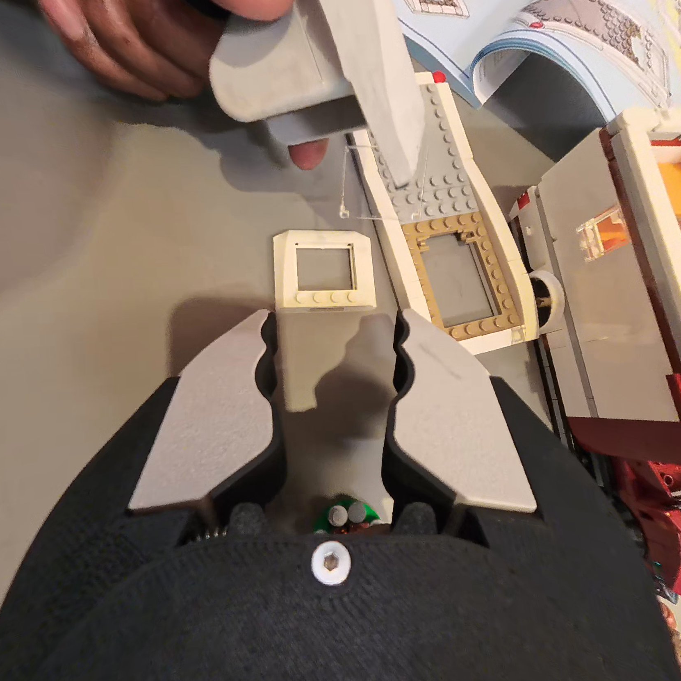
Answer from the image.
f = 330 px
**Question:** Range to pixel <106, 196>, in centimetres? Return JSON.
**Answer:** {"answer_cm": 15.2}

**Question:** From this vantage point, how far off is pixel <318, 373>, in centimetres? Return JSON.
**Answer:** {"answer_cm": 15.3}

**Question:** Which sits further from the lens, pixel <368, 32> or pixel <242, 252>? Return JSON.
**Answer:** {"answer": "pixel <242, 252>"}

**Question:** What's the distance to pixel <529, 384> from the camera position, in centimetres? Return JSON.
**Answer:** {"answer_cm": 16.9}

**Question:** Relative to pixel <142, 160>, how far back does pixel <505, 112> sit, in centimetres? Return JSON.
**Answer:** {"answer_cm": 4.0}

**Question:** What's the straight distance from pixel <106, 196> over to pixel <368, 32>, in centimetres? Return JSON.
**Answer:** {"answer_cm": 13.6}

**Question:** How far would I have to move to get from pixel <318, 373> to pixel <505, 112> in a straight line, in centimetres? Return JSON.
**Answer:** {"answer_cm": 19.4}

